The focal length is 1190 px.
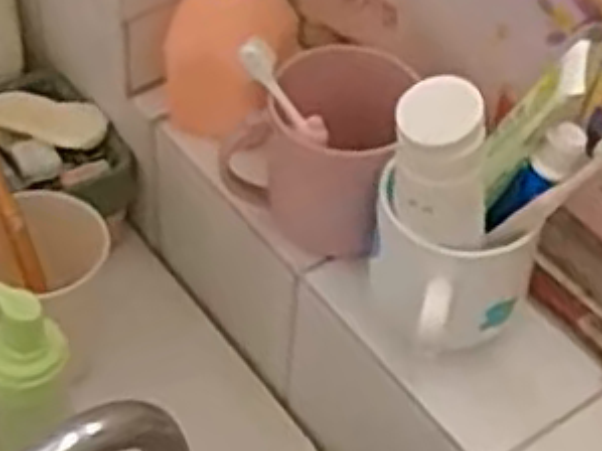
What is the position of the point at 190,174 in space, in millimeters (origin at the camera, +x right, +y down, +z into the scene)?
(-72, -33, 764)

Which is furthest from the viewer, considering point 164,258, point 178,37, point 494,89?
point 164,258

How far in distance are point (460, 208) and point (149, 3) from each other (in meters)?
0.280

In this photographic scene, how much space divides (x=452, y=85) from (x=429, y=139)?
26 millimetres

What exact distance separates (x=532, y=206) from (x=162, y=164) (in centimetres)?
28.6

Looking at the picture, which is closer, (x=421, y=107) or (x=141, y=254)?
(x=421, y=107)

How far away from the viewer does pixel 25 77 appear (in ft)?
2.791

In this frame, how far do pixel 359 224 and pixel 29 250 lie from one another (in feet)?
0.697

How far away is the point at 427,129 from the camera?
1.685 feet

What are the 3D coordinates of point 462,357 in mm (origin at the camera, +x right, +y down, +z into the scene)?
(85, 69, 635)

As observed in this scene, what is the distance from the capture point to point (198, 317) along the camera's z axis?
80.7cm

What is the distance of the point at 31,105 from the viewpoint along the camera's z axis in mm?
807

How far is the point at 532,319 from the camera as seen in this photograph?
0.633m

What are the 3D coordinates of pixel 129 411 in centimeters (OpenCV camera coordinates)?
(-6.1, 6.6, 42.5)

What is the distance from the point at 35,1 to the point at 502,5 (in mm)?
343

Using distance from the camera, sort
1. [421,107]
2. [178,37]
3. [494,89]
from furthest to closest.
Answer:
[178,37]
[494,89]
[421,107]

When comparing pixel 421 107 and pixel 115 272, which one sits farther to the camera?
pixel 115 272

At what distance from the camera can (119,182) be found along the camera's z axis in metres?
0.789

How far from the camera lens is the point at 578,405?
0.626m

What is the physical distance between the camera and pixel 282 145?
66.3 centimetres

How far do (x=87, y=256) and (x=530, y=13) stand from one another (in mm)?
305

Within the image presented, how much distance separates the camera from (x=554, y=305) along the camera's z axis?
2.098ft
